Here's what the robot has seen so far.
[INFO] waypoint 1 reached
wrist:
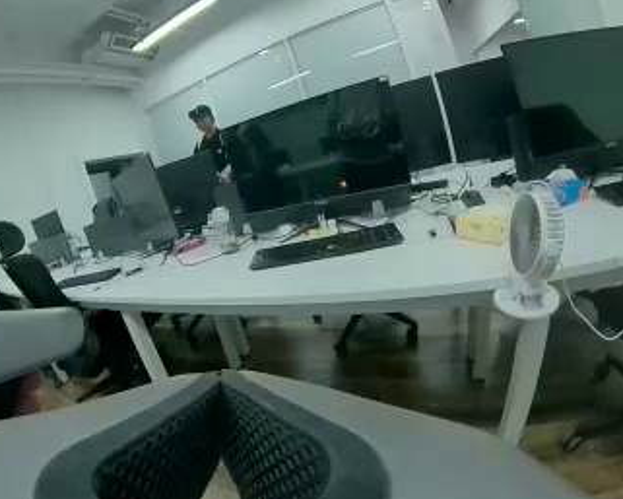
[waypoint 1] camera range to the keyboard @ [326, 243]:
0.92 m
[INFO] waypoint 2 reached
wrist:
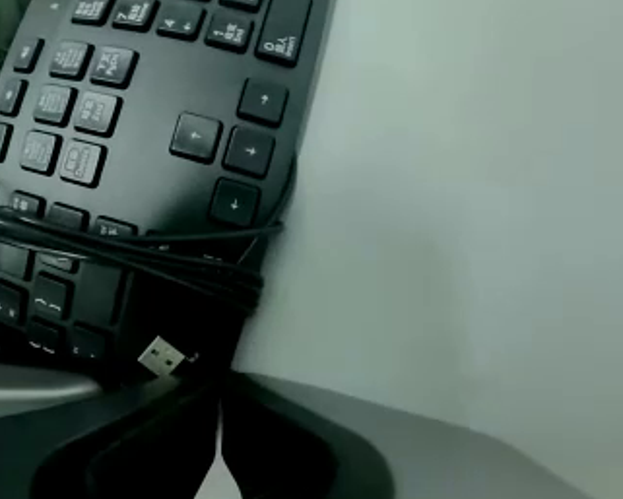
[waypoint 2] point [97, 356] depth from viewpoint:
0.10 m
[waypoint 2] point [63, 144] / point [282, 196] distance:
0.09 m
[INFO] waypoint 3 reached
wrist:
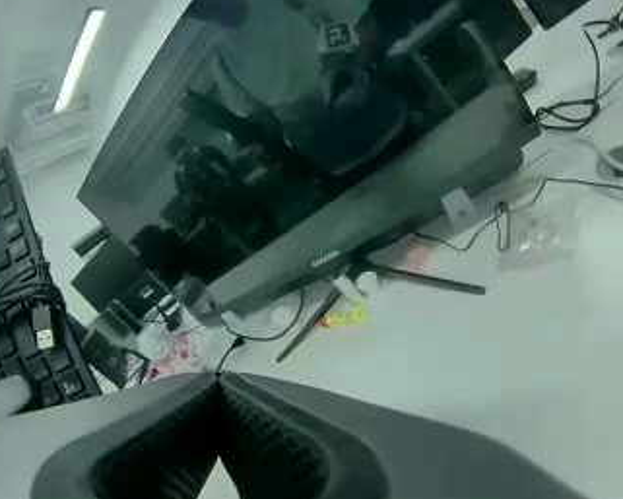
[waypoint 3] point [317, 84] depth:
0.30 m
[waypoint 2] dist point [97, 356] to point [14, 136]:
0.10 m
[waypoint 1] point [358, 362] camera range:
1.56 m
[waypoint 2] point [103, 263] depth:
0.09 m
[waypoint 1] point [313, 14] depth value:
2.81 m
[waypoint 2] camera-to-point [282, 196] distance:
0.11 m
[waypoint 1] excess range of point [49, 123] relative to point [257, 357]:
0.67 m
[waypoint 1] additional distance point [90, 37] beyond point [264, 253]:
1.54 m
